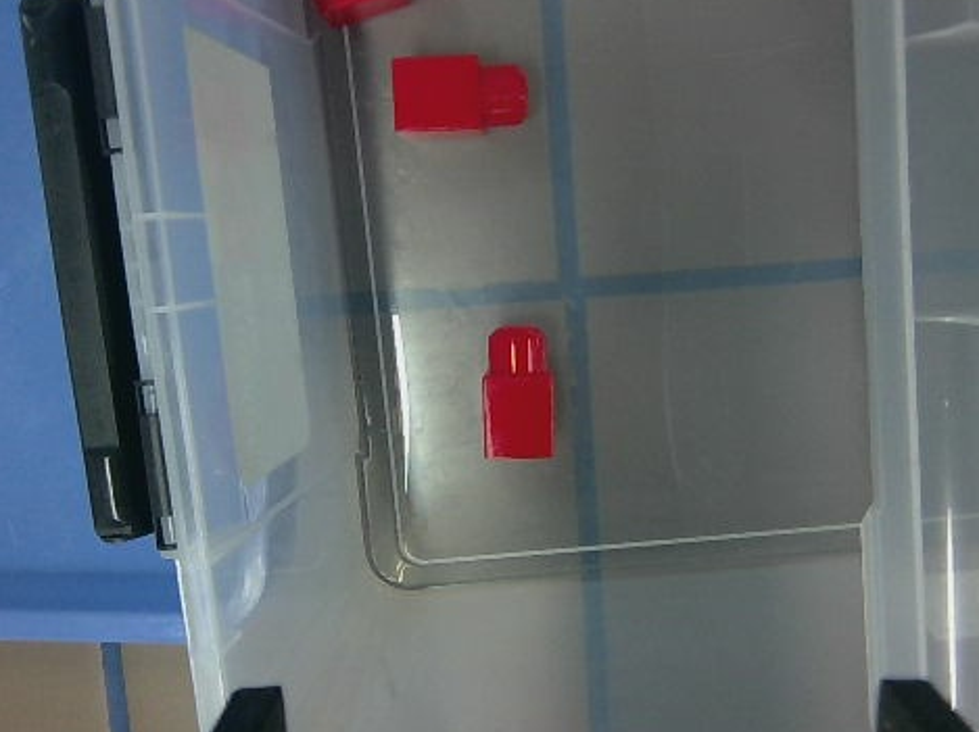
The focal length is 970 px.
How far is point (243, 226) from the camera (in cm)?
33.9
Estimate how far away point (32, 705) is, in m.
0.487
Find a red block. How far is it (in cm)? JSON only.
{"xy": [520, 384], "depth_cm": 42.3}
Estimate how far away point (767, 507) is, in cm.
46.5
